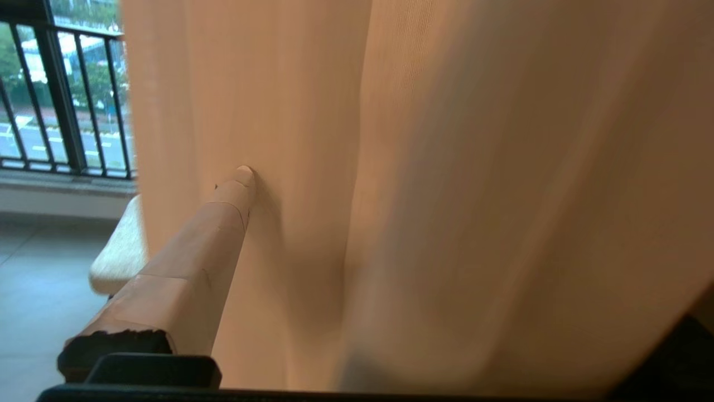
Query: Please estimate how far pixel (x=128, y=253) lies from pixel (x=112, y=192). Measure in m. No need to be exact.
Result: 0.7 meters
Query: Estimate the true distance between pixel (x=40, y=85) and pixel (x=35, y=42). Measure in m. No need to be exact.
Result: 0.2 meters
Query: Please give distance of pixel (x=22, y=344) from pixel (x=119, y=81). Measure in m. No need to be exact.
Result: 1.2 meters
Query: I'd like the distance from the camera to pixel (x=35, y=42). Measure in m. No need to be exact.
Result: 1.6 meters
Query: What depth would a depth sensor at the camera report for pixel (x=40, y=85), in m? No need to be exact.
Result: 1.7 meters
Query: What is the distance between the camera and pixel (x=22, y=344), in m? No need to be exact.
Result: 1.4 meters
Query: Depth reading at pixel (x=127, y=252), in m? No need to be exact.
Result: 1.4 meters
